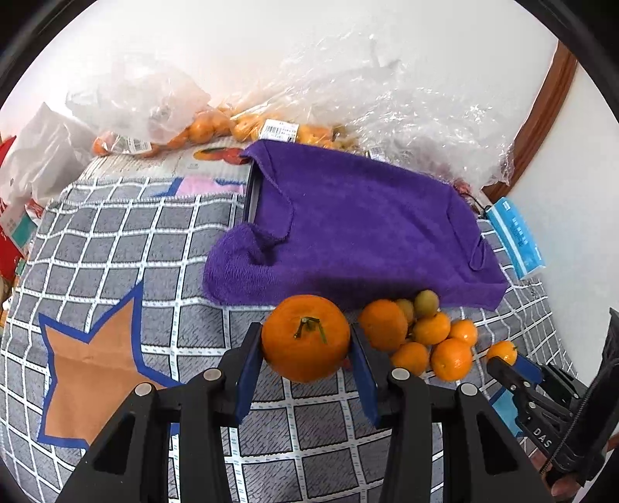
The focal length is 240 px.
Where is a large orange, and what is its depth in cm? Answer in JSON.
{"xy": [306, 337], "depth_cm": 9.3}
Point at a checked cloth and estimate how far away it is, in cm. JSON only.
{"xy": [116, 240], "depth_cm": 18.1}
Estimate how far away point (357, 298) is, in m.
0.19
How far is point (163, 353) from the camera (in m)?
0.14
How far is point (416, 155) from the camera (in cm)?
33.1
